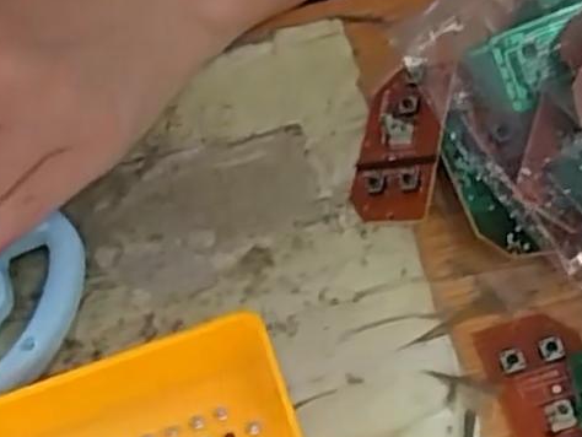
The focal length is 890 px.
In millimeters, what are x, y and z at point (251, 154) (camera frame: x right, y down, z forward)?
(-14, -22, 306)

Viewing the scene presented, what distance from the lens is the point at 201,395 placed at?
24.2cm

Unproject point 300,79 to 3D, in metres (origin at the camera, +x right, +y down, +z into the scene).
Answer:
(0.003, -0.050, 0.319)

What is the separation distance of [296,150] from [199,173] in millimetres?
34

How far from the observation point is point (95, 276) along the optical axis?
0.943 ft

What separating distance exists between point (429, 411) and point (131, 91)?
13.3 centimetres

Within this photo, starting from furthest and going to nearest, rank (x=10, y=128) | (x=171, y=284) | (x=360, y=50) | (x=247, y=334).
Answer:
(x=360, y=50) → (x=171, y=284) → (x=10, y=128) → (x=247, y=334)

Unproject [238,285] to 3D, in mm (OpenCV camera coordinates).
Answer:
(-16, 21, 279)

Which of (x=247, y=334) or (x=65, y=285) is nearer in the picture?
(x=247, y=334)

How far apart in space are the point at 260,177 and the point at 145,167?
4.0 cm

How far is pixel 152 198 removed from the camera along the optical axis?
301 mm

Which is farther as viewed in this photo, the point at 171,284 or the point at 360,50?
the point at 360,50

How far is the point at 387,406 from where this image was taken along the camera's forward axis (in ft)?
0.828

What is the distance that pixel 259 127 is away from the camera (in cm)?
31.0

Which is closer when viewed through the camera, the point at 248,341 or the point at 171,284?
the point at 248,341

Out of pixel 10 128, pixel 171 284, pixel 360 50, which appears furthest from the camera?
pixel 360 50

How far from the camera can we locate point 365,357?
0.855 ft

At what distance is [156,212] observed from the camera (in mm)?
298

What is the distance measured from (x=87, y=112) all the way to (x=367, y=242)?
0.094 metres

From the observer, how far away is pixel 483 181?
272 mm

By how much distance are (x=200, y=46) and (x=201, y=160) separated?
0.126 feet

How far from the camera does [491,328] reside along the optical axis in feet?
0.857

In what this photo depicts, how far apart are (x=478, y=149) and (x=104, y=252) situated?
0.124 m
